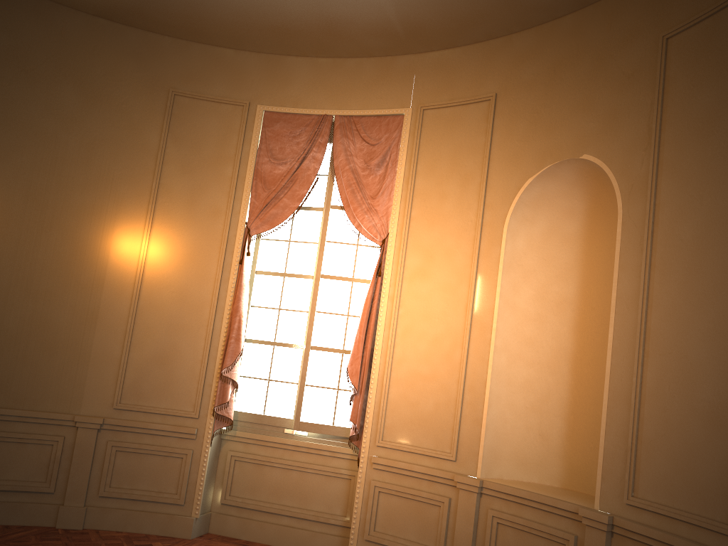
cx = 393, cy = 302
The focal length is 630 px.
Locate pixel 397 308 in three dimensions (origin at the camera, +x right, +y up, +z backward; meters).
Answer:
(0.03, -0.05, -5.04)

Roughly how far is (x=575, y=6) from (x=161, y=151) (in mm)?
3559

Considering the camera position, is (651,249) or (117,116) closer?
(651,249)

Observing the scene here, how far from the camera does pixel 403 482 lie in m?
4.78

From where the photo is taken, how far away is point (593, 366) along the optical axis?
4428mm

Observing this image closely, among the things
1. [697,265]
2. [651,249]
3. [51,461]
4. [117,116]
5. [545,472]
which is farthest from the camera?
[117,116]

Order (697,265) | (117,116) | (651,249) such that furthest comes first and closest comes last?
1. (117,116)
2. (651,249)
3. (697,265)

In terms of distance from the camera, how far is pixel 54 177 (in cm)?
523

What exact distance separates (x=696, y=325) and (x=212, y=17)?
4.41 m

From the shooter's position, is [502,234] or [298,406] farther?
[298,406]

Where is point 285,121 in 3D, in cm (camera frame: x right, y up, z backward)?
(-96, 160, -560)

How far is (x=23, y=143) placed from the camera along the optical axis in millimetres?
5138

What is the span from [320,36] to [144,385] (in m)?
3.29

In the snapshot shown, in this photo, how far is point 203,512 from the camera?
536 centimetres

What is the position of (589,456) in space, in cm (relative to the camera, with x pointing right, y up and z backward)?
(134, -106, -433)

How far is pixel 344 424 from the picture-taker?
5.28m

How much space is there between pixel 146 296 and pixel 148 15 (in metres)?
2.38

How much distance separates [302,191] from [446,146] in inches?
52.2

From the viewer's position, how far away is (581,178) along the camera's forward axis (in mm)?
4509

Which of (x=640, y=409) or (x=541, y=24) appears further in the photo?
(x=541, y=24)

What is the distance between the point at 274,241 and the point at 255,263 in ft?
0.87

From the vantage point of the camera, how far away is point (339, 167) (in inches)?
215

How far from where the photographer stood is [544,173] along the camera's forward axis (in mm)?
4523
